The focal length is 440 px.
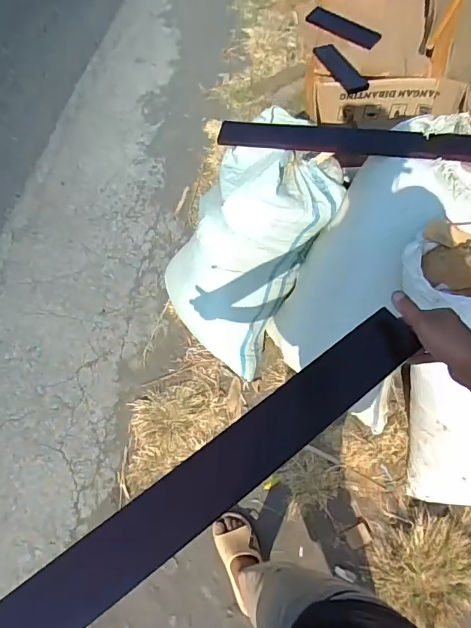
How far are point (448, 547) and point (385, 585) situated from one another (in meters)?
0.20

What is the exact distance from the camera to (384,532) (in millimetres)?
1248

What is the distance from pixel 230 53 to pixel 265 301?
1.53 m

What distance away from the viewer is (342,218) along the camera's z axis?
4.078 feet

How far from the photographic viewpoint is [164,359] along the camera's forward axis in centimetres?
152.3

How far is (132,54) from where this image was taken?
2268mm

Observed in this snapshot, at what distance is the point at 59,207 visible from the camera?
179.2cm

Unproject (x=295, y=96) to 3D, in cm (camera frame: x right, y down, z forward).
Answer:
(28.7, -104.7, 211.2)

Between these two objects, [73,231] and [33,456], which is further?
[73,231]

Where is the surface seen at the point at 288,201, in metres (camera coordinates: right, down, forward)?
(0.143, -0.301, 1.179)

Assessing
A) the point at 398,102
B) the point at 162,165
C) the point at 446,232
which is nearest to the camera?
the point at 446,232

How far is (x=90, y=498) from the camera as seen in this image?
130.8cm

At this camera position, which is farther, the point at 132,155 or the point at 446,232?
the point at 132,155

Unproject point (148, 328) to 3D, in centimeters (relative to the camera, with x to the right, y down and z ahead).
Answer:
(-31.2, 5.1, 157.3)

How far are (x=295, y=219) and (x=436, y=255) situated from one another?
15.01 inches

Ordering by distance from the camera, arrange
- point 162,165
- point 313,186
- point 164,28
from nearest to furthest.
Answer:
point 313,186
point 162,165
point 164,28

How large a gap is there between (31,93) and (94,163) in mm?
517

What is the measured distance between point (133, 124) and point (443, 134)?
143.6 cm

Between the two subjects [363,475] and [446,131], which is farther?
[363,475]

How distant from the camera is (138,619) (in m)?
1.17

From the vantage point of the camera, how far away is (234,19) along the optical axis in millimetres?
2375

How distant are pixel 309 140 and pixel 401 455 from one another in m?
0.98

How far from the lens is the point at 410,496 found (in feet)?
4.28
